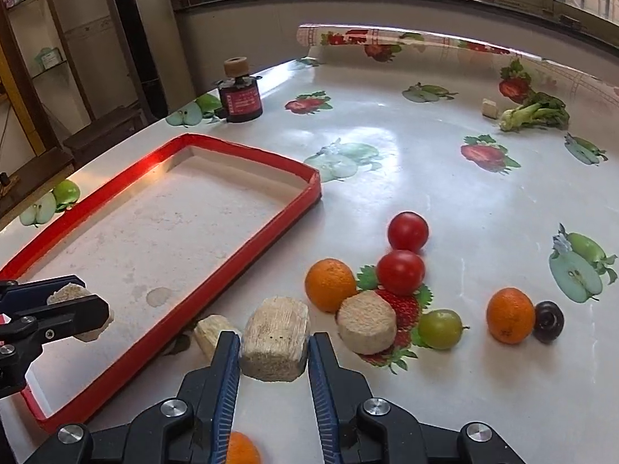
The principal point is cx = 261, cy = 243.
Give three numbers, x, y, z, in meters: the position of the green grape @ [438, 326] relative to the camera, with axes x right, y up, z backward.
(0.101, -0.044, -0.189)
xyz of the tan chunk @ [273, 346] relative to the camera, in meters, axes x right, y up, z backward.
(0.001, -0.031, -0.112)
